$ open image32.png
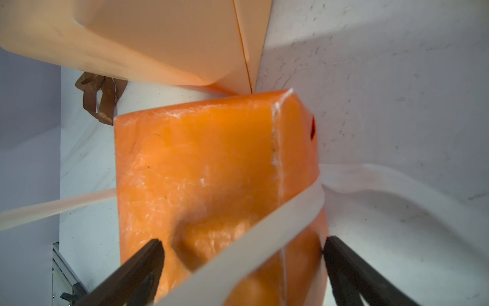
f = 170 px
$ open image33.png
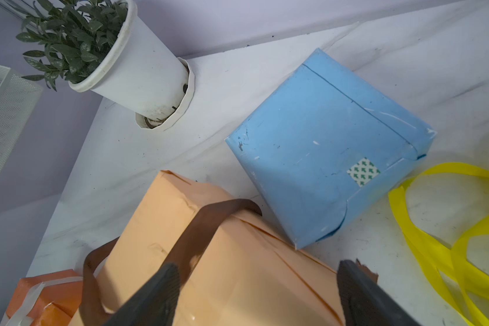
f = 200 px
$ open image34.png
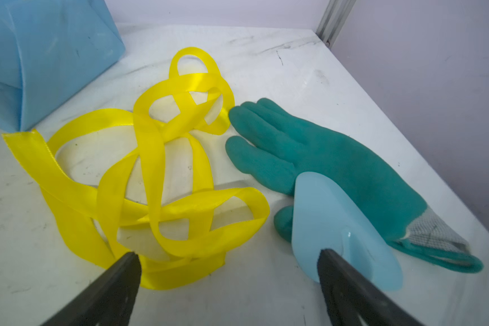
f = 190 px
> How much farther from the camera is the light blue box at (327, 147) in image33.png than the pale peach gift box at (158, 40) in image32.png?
3.8 inches
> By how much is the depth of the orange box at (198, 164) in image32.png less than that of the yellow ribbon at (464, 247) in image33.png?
3.0 inches
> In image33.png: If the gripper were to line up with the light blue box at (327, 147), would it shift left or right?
right
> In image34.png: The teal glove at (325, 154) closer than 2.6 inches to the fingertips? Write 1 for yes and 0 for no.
0
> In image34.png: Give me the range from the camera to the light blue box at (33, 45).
approx. 5.5 inches
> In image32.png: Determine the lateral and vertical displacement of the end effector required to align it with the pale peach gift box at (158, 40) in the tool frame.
left 1.4 inches, up 3.7 inches
